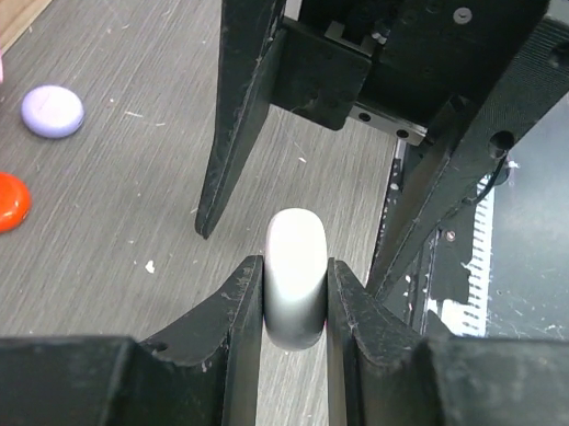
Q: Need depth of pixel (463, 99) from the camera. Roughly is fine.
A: 164 millimeters
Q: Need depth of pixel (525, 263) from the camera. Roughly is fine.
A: 463 millimeters
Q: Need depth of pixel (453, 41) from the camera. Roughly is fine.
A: 147 millimeters
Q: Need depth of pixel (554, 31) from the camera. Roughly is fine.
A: 119 millimeters
